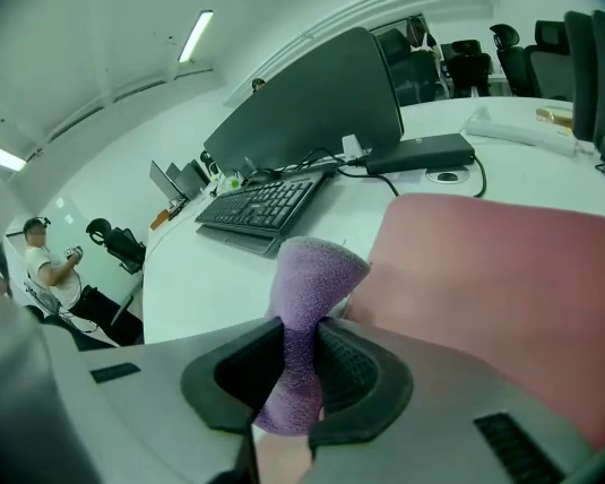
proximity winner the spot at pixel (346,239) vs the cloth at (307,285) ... cloth at (307,285)
